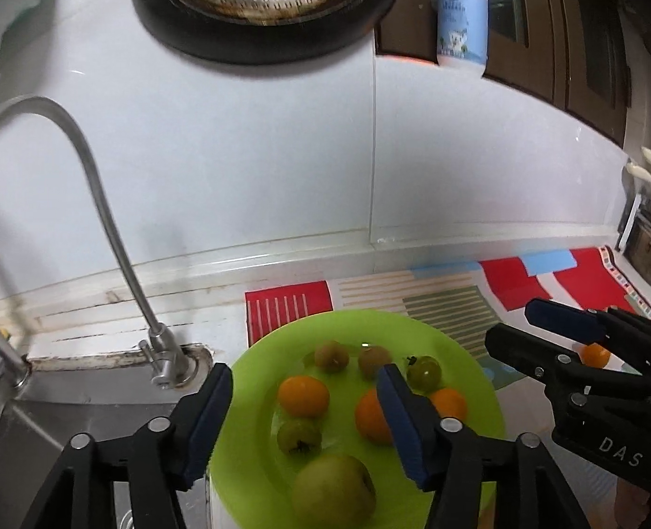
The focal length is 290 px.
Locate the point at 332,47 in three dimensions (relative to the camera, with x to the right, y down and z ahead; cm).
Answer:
(1.0, -18.3, 19.4)

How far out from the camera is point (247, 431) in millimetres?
170

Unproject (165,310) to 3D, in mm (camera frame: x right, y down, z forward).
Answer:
(-180, 49, 288)

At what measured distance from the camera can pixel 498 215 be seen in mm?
344

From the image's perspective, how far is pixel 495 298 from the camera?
306 mm

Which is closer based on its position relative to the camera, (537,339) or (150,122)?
(537,339)

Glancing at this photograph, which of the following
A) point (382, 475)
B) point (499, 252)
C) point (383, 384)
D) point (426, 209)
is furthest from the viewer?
point (499, 252)

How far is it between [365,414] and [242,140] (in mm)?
239

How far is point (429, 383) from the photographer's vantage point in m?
0.198

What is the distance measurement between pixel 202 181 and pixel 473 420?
12.05 inches

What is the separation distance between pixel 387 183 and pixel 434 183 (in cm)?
5.8

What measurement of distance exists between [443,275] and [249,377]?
9.72 inches

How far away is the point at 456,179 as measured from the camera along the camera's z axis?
0.302 meters

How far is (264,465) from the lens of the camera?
0.153 m

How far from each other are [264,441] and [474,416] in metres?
0.156

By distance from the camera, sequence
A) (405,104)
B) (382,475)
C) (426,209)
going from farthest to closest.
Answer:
(426,209)
(405,104)
(382,475)

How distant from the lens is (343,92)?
0.748ft

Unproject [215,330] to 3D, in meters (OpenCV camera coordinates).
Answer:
(-0.112, 0.067, 0.275)

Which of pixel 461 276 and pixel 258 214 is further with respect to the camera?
pixel 461 276

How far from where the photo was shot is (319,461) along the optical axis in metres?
0.129

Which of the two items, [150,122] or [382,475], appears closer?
[382,475]

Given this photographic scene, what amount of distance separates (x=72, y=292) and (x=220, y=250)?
0.206 meters

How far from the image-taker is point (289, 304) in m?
0.285
